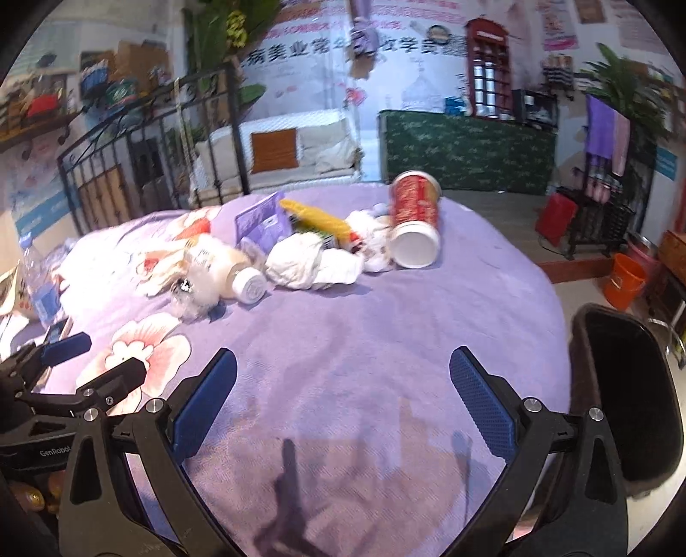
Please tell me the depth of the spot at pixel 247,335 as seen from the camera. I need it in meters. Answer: 0.237
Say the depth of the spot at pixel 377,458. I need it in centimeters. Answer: 13.6
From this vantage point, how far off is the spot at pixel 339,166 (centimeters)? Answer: 149.9
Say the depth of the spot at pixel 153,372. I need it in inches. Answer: 7.8
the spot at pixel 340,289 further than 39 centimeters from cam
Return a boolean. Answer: false
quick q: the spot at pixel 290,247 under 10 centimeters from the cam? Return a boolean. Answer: false
